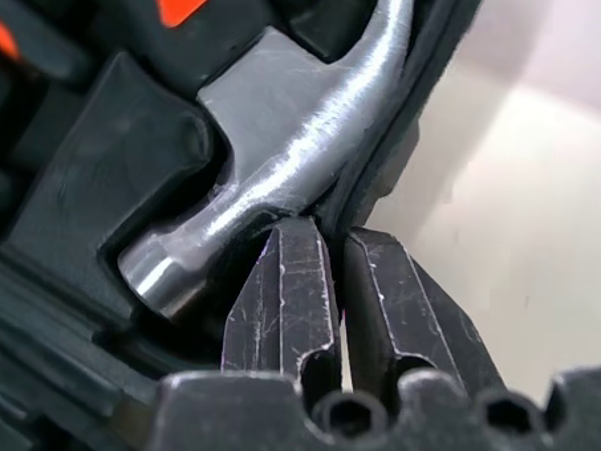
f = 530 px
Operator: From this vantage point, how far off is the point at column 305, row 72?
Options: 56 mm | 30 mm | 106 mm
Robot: 106 mm
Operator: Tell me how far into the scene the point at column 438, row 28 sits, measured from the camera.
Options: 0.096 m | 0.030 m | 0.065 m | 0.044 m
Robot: 0.096 m
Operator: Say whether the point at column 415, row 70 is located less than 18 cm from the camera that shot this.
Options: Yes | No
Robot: Yes
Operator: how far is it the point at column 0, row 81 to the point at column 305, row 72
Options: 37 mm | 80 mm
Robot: 80 mm
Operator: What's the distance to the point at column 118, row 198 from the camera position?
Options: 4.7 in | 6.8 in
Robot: 4.7 in
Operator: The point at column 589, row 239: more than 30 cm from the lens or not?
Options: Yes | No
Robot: No
